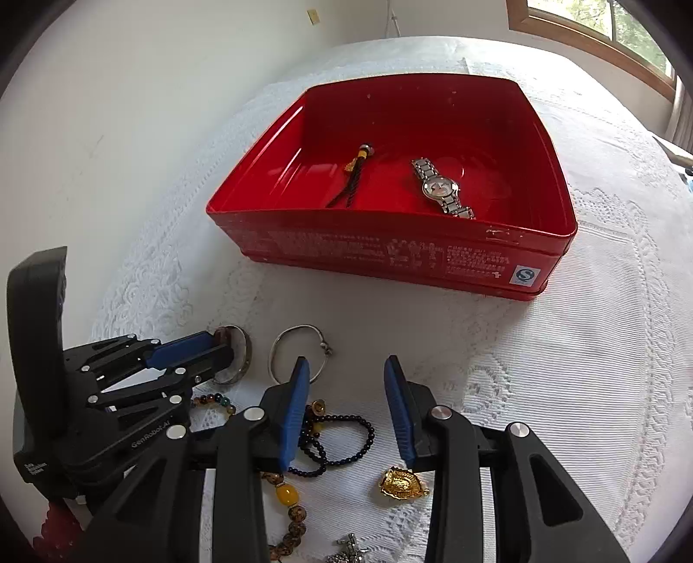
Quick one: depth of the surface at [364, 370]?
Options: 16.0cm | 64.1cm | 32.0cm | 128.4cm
16.0cm
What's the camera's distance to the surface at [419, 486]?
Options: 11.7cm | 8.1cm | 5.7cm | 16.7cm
11.7cm
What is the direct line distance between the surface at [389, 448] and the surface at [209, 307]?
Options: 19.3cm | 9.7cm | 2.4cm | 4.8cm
19.3cm
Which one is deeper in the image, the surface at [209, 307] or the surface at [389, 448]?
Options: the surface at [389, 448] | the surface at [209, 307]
the surface at [209, 307]
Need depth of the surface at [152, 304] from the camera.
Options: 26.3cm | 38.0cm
26.3cm
